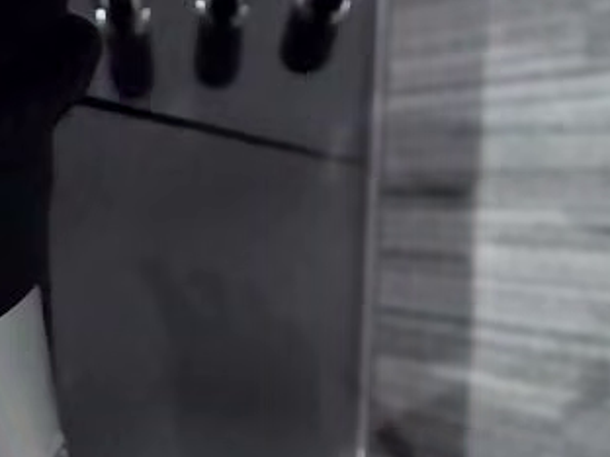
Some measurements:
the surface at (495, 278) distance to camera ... 0.629 metres
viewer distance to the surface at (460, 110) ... 0.637 metres
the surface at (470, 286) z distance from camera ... 0.644 metres
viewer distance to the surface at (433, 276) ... 0.667 metres
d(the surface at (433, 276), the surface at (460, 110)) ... 0.180 metres
